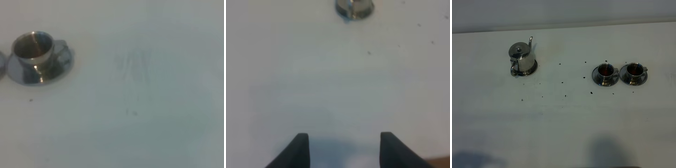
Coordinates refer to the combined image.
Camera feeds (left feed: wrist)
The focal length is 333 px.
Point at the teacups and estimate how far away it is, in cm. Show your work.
Position in the image: (38, 54)
Endpoints: (15, 40), (53, 58)
Span in the image = sqrt((53 - 15)**2 + (58 - 40)**2) = 42 px
Physical span ~ 6.1 cm
Distance from the camera = focal length * physical span / span in the image = 333 * 6.1 / 42 = 48.4 cm
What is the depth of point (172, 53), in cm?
50.0
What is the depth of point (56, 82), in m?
0.474
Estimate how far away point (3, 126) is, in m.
0.430
